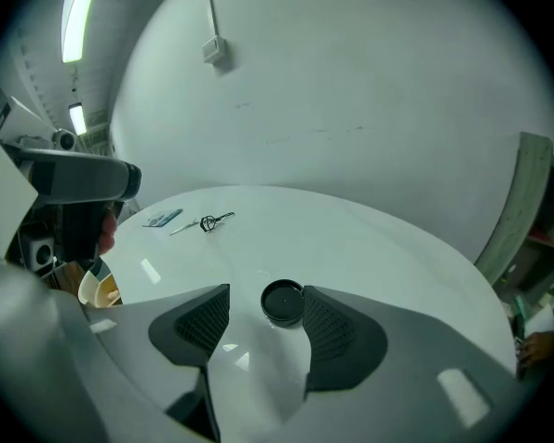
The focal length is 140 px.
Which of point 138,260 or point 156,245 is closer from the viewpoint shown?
point 138,260

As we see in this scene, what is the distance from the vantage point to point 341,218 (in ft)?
0.966

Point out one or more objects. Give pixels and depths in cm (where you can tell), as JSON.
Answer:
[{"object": "table", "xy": [372, 255], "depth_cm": 19.9}, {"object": "black disc", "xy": [281, 303]}]

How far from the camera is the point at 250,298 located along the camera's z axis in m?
0.169

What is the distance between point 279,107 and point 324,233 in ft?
1.306

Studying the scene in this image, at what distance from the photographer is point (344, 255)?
0.688 ft

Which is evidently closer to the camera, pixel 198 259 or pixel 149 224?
pixel 198 259

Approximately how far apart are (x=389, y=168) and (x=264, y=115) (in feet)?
1.363

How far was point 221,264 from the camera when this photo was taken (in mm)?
220

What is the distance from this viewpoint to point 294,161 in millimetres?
445

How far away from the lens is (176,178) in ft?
2.765

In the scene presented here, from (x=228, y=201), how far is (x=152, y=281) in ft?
1.061

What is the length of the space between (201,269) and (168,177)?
3.571 feet

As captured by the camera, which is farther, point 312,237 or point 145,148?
point 145,148

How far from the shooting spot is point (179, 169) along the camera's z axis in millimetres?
778

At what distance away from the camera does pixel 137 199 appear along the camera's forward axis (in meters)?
1.953

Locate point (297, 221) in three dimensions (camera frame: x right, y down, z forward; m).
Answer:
(0.044, 0.001, 0.302)

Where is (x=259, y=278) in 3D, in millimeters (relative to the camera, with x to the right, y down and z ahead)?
(-25, 83, 193)
